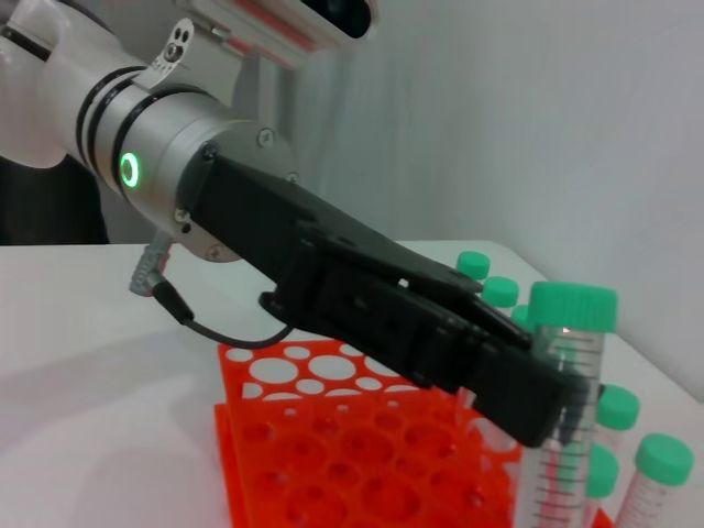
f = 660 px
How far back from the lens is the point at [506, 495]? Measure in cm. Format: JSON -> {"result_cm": 37.5}
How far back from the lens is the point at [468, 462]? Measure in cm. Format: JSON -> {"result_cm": 39.4}
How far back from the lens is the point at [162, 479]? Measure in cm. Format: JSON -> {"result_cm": 41.1}
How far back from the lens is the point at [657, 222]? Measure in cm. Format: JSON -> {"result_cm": 60.1}
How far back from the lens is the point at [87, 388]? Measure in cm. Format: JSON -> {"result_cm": 47.3}
